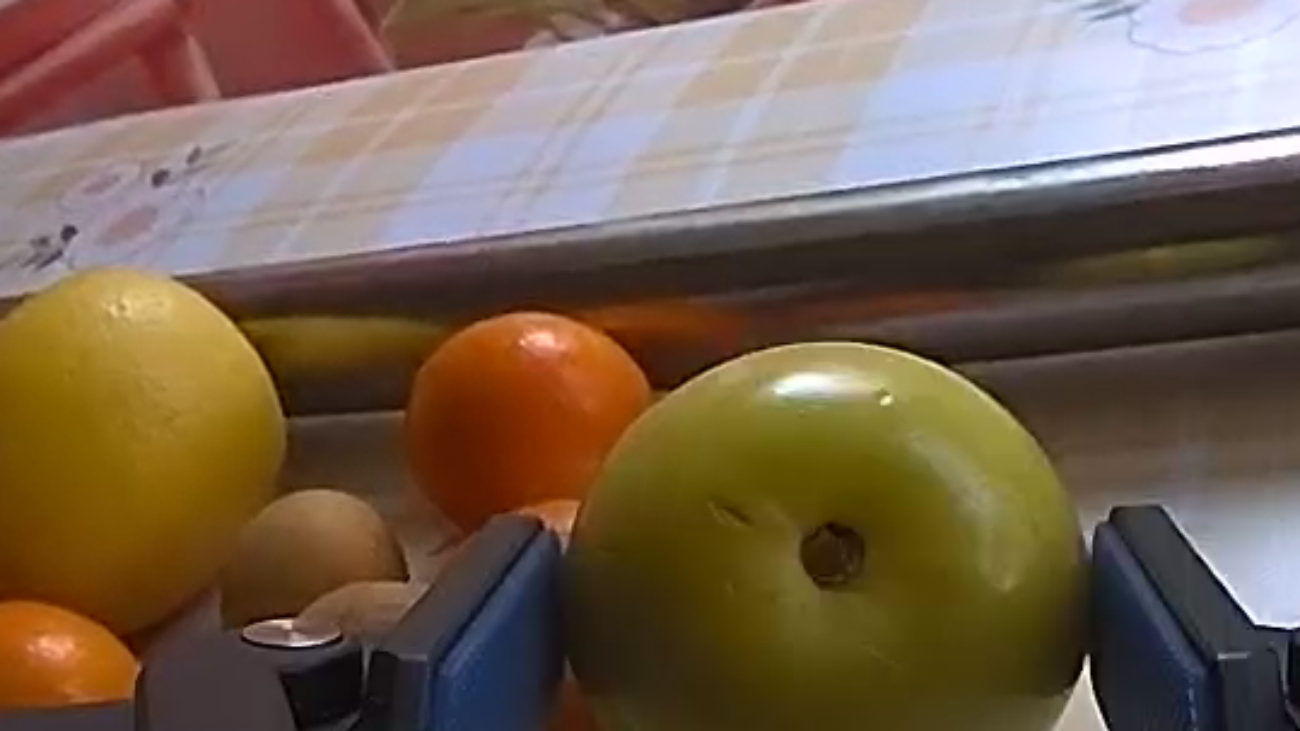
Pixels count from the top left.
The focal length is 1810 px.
Operator: With image x growing to the right, if the target is the green apple at [821, 580] and the gripper is at the small orange at [514, 418], is the error (target x minus gripper x) positive or negative? Format: JSON
Robot: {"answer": "positive"}
Operator: If a robot asked for the rightmost of the small orange at [514, 418] and the green apple at [821, 580] picked the small orange at [514, 418], did it make a mistake? Format: JSON
Robot: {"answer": "yes"}
Operator: If the lens is focused on the green apple at [821, 580], should I tell the photographer to turn the focus farther or nearer to sharpen the small orange at [514, 418]? Format: JSON
Robot: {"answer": "farther"}
